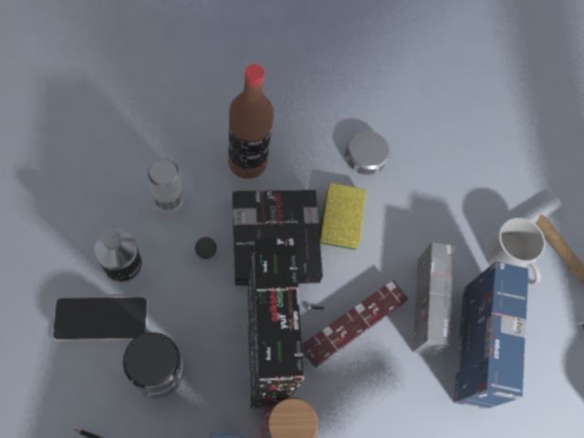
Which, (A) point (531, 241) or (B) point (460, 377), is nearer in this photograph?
(B) point (460, 377)

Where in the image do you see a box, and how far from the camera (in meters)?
[433,299], 1.133 meters

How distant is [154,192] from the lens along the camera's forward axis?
1.154m

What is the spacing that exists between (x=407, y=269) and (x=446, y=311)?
0.469 ft

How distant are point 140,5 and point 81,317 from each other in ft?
2.233

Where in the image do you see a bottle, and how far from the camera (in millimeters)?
(250, 127), 1110 millimeters

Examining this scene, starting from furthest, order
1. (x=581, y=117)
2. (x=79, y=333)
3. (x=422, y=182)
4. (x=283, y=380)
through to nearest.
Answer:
(x=581, y=117) → (x=422, y=182) → (x=79, y=333) → (x=283, y=380)

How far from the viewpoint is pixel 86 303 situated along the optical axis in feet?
3.795

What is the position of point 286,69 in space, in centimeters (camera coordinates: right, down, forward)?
(-1.2, -31.1, 139.0)

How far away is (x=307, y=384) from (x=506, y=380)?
0.331m

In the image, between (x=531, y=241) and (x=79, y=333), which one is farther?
(x=531, y=241)

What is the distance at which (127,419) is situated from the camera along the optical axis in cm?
109.9

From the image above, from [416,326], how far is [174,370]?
0.438 meters

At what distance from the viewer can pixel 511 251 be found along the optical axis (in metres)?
1.278

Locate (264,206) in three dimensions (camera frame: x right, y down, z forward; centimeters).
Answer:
(-5.1, -2.3, 122.1)

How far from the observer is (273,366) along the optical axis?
85.6 centimetres

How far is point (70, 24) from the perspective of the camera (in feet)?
4.530

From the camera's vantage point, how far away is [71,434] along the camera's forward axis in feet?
3.550

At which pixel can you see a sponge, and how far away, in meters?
[342,216], 1.235 meters

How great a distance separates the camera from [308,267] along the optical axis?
3.885 ft
